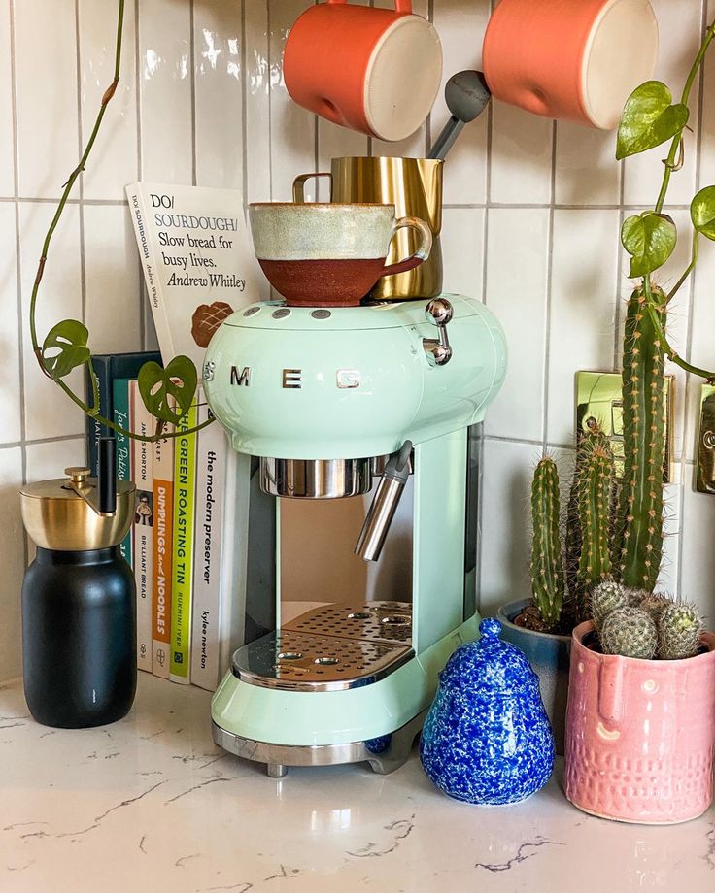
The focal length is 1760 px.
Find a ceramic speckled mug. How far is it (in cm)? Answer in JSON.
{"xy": [328, 248], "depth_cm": 121.2}
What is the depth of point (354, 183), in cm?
135.4
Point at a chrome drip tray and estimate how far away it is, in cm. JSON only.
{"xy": [315, 662], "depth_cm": 130.3}
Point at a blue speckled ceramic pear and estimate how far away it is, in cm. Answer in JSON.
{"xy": [488, 724], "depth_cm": 122.0}
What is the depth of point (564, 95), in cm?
130.4
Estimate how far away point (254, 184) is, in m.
1.591
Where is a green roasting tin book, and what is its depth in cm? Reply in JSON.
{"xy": [183, 551], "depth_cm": 143.6}
